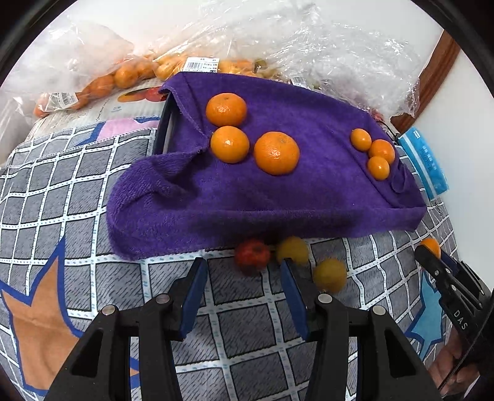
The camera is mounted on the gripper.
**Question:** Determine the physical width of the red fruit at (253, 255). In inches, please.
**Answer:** Approximately 0.9in.

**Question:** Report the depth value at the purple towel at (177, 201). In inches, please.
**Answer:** Approximately 4.6in.

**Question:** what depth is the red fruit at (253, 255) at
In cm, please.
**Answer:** Approximately 11.6cm.

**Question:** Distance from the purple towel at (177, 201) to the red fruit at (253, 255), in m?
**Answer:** Approximately 0.059m.

